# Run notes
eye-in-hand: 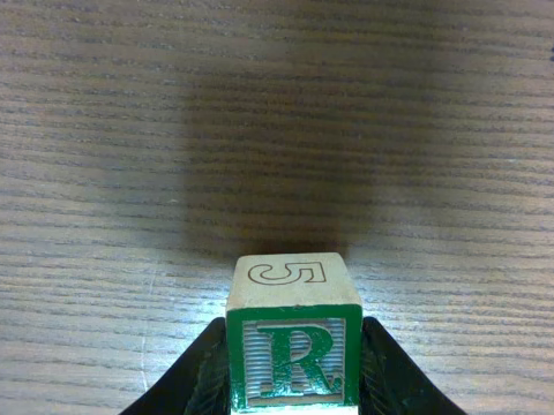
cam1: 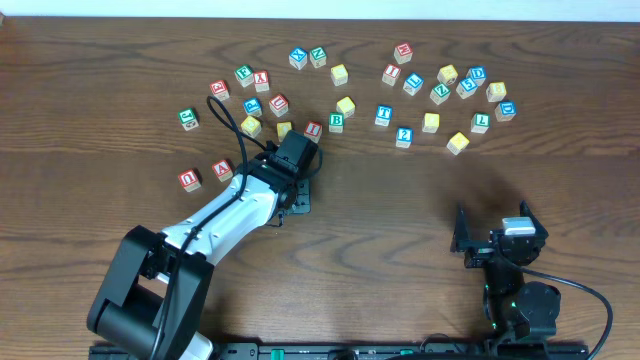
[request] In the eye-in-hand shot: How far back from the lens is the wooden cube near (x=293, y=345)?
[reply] I'd estimate 8.3 centimeters.
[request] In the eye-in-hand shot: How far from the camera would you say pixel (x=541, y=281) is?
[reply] Around 11.8 centimeters.
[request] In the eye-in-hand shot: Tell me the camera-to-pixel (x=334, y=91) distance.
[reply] Approximately 10.6 centimeters.
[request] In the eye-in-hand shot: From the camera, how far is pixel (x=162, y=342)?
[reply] 12.2 centimeters, roughly.
